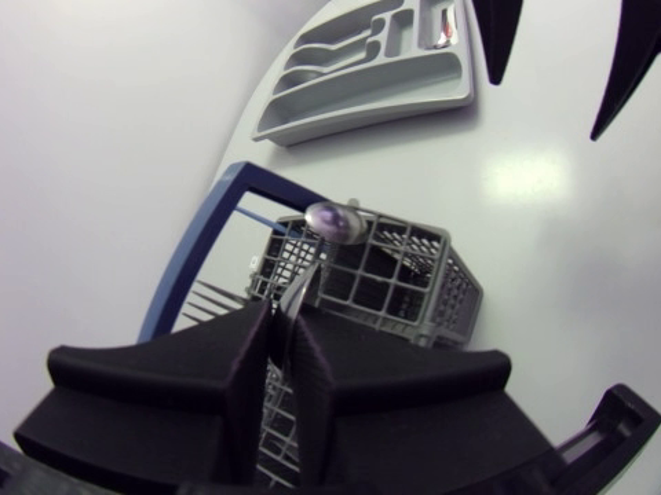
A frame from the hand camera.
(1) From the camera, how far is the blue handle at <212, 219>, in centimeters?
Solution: 13.2 centimeters
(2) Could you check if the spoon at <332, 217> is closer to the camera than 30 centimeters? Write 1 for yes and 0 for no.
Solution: 1
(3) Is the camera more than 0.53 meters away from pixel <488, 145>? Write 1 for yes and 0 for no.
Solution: 0
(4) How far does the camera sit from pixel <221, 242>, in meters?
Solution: 0.532 meters
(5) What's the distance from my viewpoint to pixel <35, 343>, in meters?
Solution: 0.387 meters
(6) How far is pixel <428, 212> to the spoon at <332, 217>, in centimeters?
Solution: 17.7 centimeters
